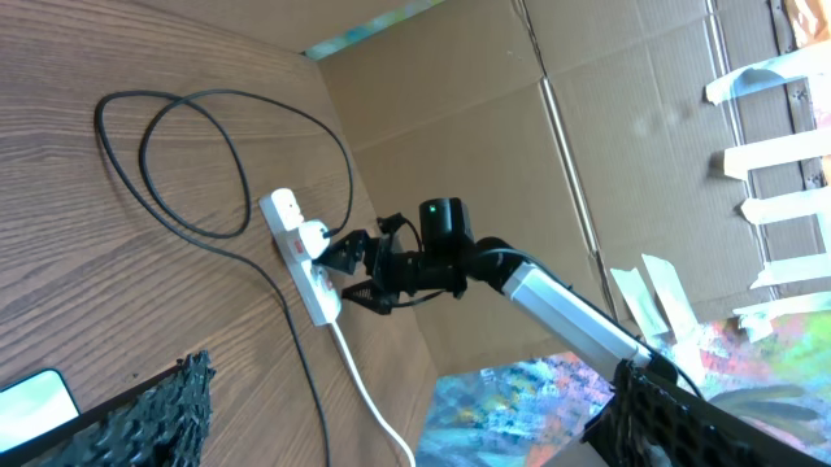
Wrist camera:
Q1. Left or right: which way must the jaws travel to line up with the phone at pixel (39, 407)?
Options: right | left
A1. left

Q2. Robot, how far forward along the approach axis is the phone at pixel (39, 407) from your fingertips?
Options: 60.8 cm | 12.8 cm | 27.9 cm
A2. 12.8 cm

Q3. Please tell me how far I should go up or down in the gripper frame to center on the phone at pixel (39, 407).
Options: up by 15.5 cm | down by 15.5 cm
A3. down by 15.5 cm

